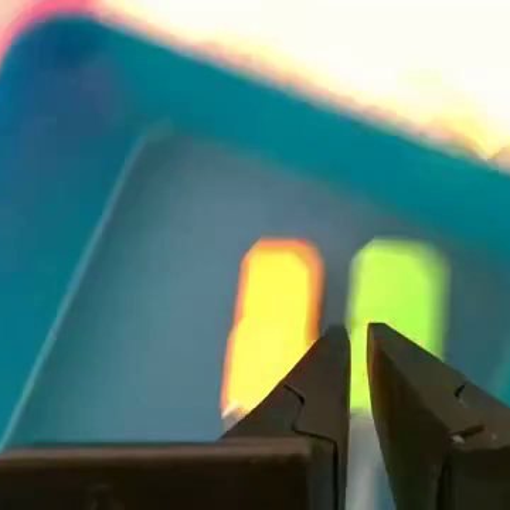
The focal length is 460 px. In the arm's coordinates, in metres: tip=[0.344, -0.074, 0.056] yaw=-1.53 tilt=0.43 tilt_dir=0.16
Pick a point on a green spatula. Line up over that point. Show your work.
Green spatula: pixel (398, 289)
Where the gripper would land: (346, 322)
Error right in the picture: about 0.020 m
Error up in the picture: about 0.012 m
Picture right, in the arm's axes = (cos(yaw), sin(yaw)) = (cos(-1.53), sin(-1.53)) = (0.041, -0.999)
Picture up, in the arm's axes = (-sin(yaw), cos(yaw)) = (0.999, 0.041)
Move = error right * picture right + error up * picture up = 0.020 * (0.041, -0.999) + 0.012 * (0.999, 0.041) = (0.013, -0.019) m
New position = tip + move = (0.344, -0.074) + (0.013, -0.019) = (0.357, -0.093) m
Length of the move = sqrt(0.013^2 + (-0.019)^2) = 0.023 m
Lined up before moving (within 0.02 m)? 0.023 >= 0.02, so no
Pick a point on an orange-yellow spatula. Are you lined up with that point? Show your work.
Orange-yellow spatula: pixel (271, 319)
Where the gripper would land: (346, 322)
Error right in the picture: about -0.027 m
Error up in the picture: about 0.002 m
Picture right, in the arm's axes = (cos(yaw), sin(yaw)) = (cos(-1.53), sin(-1.53)) = (0.041, -0.999)
Picture up, in the arm's axes = (-sin(yaw), cos(yaw)) = (0.999, 0.041)
Move = error right * picture right + error up * picture up = -0.027 * (0.041, -0.999) + 0.002 * (0.999, 0.041) = (0.001, 0.027) m
New position = tip + move = (0.344, -0.074) + (0.001, 0.027) = (0.345, -0.047) m
Length of the move = sqrt(0.001^2 + 0.027^2) = 0.027 m
Lined up (within 0.02 m)? 0.027 >= 0.02, so no
